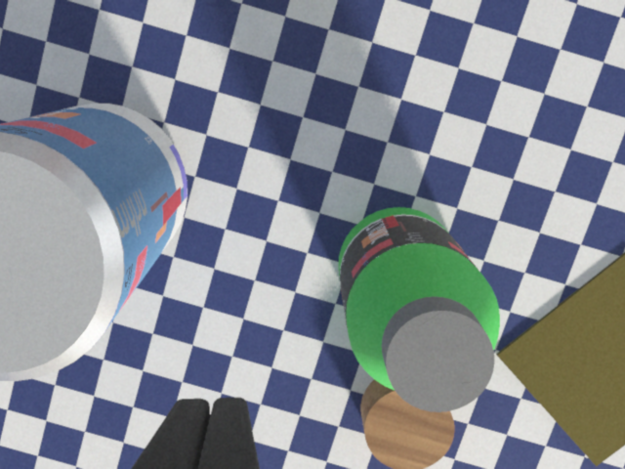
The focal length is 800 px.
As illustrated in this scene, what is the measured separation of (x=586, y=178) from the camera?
1.042 ft

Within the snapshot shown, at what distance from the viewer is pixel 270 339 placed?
331 millimetres

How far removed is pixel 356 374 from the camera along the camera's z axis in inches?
13.18

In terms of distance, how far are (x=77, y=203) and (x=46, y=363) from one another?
0.142 ft

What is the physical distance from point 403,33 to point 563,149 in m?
0.077

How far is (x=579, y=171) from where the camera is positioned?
1.040ft

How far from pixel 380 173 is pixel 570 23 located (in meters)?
0.090

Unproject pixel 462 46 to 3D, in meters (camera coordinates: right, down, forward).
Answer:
(0.057, -0.071, 0.306)

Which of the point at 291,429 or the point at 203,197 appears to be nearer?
the point at 203,197

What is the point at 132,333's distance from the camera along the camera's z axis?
33.0 centimetres

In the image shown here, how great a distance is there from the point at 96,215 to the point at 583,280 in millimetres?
210

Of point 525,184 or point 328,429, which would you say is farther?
point 328,429

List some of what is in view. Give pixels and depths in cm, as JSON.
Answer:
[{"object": "bottle", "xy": [418, 310], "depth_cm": 22.5}, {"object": "tile", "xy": [606, 359], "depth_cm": 33.2}, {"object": "can", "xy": [24, 236], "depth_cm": 19.6}, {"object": "cylinder", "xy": [403, 430], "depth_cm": 31.8}]

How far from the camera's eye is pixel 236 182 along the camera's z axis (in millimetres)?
316

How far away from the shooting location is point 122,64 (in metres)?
0.306

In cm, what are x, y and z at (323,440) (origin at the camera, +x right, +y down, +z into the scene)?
(0.5, 8.8, 34.1)

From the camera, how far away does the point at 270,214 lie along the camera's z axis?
1.048ft
